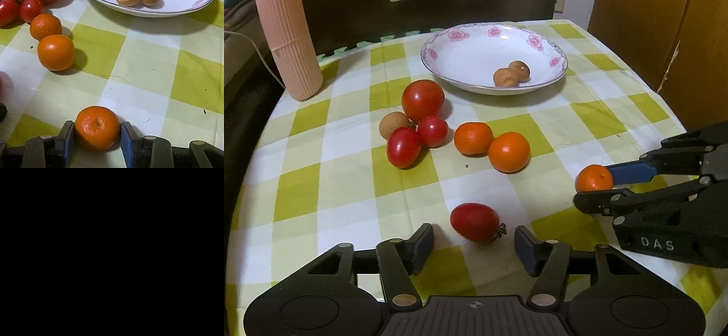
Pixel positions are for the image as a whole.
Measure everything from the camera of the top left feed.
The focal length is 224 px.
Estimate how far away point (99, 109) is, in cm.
14.0
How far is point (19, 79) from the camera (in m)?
0.199
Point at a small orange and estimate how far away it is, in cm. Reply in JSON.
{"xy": [97, 128], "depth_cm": 13.3}
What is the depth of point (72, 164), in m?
0.157
